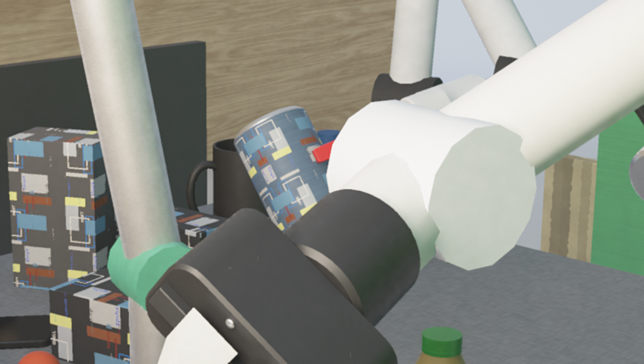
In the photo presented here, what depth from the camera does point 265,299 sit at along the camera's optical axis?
2.010 ft

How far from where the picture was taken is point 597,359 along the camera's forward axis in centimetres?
121.1

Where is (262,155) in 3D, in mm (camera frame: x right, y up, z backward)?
(-54, 24, -1180)

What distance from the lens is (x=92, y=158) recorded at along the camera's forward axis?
133.0 cm

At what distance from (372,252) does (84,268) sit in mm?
762

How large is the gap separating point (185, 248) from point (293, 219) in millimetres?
230

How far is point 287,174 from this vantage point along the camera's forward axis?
3.844 ft

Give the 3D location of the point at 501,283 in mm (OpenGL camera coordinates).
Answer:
(197, -111, -1426)

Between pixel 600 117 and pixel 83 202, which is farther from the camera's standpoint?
pixel 83 202

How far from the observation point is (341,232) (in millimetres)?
653

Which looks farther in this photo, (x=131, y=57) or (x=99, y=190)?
(x=99, y=190)

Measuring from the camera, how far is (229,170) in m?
1.532

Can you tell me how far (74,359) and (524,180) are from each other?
58.5cm

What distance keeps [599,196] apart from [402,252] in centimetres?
266.3

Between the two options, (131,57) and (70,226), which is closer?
(131,57)

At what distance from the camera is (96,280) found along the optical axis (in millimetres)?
1205

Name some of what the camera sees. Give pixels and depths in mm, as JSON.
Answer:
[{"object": "can", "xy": [284, 163], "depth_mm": 1173}]

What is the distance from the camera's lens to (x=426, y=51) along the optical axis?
1.480 meters
